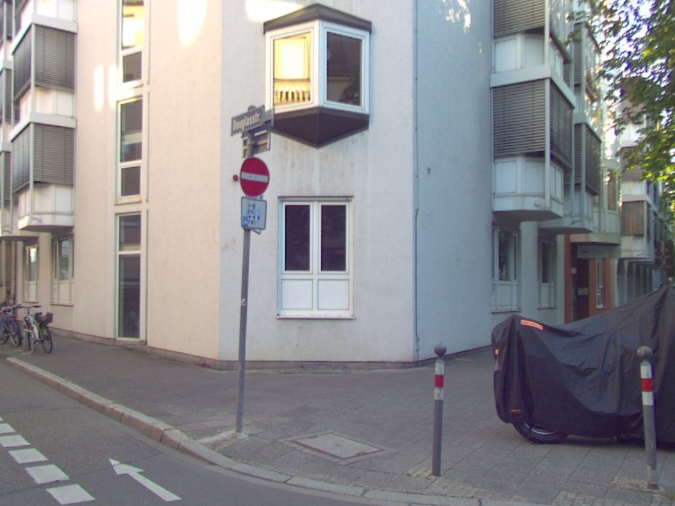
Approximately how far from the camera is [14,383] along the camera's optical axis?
34.1 feet

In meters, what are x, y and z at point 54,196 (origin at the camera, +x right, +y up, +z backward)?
(-8.41, 1.63, -18.26)

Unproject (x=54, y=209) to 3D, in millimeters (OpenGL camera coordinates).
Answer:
(-8420, 1271, -18238)

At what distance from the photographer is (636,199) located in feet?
117

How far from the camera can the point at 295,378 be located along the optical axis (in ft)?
34.1

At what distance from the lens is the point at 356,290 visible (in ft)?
37.4

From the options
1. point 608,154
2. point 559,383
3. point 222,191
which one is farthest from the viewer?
point 608,154

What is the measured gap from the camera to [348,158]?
11490 millimetres

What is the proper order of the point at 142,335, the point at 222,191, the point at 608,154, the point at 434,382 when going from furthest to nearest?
the point at 608,154
the point at 142,335
the point at 222,191
the point at 434,382

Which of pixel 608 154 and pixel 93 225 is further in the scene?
pixel 608 154

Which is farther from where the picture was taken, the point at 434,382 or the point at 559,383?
the point at 434,382

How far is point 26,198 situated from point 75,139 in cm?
234

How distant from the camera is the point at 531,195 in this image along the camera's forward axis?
15.6m

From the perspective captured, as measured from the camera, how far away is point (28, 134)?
58.9 feet

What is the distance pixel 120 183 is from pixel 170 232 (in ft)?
13.3

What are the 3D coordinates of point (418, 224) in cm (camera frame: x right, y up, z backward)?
(141, 49, -1168)

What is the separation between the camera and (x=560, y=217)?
680 inches

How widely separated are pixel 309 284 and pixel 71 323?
10.3 metres

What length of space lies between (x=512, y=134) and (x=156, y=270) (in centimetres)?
872

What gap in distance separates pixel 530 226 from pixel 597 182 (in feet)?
14.3

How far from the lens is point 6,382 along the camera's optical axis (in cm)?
1053

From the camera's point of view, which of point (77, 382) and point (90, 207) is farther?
point (90, 207)

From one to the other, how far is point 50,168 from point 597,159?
17218 mm
